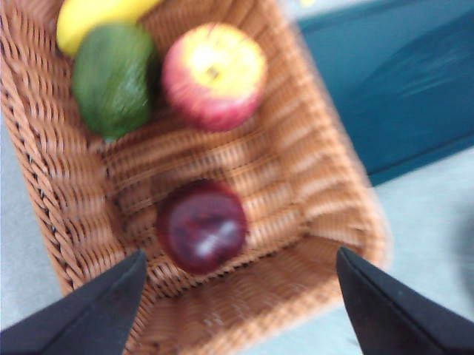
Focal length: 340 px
distance left right from fingers to the dark purple round plum @ 202,225? (in mm) -> left 25
The red-and-yellow apple @ 213,73 right of the gripper? -> no
Along the direction of approach, how far does the red-and-yellow apple @ 213,73 lie ahead of the tips? (in mm) Digits only. -> 115
Please say whether the green fruit @ 113,78 lies to the right of the robot's hand. -> no
In the wrist-mounted camera's frame, is an up or a down shift needed to point at the green fruit @ 113,78? -> up
gripper pushed 50 mm where it points... still short of the dark purple round plum @ 202,225? -> yes
